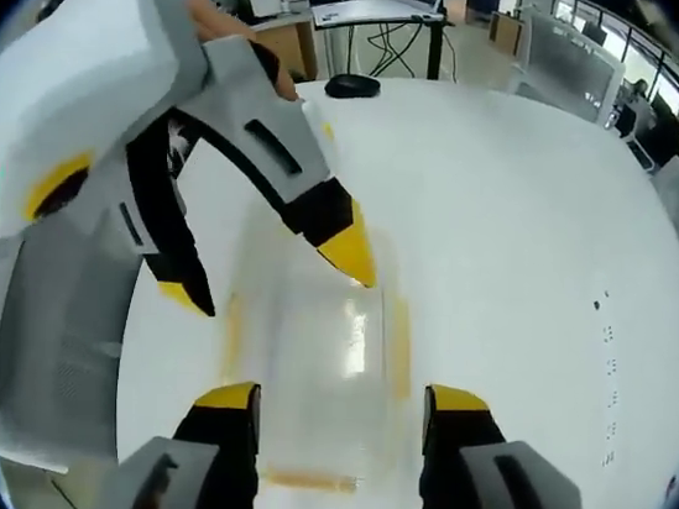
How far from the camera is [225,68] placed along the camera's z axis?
0.059 m

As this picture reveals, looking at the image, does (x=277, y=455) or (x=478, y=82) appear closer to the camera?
(x=277, y=455)

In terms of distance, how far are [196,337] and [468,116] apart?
1.648 ft

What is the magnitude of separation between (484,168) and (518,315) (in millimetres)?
199

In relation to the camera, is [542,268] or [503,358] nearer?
[503,358]

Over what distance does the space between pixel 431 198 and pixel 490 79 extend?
2.593 meters

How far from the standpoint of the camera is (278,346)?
21.9cm

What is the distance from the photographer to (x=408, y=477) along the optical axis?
0.152 meters

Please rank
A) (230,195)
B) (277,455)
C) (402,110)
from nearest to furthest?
(277,455) < (230,195) < (402,110)

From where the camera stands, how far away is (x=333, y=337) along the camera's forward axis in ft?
0.719

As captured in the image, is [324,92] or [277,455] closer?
[277,455]

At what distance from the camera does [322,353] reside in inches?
8.40

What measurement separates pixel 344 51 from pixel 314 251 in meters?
1.809

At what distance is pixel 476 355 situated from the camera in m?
0.196

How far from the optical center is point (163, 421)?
18.4 cm

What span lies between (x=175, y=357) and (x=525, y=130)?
2.024ft

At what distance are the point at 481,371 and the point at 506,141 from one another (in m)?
0.345

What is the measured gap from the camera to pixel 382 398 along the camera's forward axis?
0.190 meters

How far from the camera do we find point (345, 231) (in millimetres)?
104

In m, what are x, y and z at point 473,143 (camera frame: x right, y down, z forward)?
(0.197, -0.164, 0.324)

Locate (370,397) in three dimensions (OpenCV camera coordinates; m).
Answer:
(0.026, 0.118, 0.191)

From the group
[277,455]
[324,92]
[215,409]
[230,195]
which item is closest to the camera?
[215,409]

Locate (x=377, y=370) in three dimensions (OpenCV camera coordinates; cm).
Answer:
(3.2, 9.7, 20.2)
